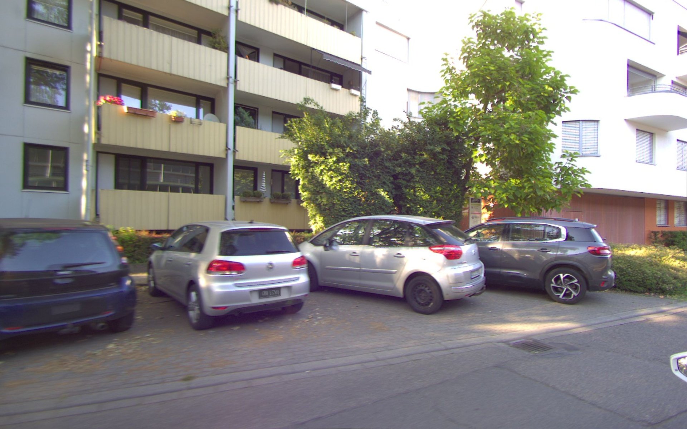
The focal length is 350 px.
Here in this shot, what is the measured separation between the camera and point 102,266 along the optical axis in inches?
172

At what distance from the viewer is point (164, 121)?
12716 mm

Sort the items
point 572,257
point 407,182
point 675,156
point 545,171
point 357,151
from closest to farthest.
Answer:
point 572,257 < point 357,151 < point 407,182 < point 545,171 < point 675,156

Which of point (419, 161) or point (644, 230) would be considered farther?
point (644, 230)

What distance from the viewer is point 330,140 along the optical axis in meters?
11.4

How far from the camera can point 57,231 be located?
486cm

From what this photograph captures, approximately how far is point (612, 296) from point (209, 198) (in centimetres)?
1286

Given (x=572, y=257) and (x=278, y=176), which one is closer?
(x=572, y=257)

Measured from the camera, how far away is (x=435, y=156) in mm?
12881

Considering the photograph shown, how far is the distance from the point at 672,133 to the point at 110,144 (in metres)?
27.2

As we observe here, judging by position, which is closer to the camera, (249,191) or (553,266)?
(553,266)

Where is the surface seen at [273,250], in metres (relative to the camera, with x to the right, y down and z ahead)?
(-1.06, 0.47, 5.11)

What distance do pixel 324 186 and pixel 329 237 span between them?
439 cm

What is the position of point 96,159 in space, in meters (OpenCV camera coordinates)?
(-9.23, -2.06, 13.03)

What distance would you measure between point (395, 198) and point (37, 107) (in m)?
12.7

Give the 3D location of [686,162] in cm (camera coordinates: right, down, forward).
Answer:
(1942, -301, 2010)

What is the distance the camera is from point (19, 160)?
38.3 ft

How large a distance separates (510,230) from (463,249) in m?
3.61

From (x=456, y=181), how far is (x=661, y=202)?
17584 millimetres

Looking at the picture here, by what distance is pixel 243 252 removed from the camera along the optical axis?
189 inches

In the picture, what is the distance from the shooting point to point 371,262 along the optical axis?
6646 millimetres

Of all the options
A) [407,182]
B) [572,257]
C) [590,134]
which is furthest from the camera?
[590,134]

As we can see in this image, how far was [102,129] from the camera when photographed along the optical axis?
38.2 ft
